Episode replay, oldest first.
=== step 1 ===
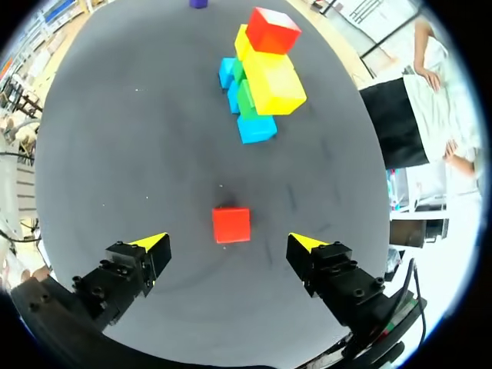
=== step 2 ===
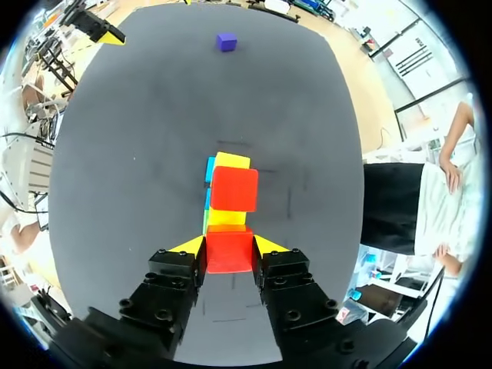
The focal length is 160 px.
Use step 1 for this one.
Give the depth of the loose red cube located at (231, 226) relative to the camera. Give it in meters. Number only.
0.137
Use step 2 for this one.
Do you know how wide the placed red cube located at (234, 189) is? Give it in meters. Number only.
0.032
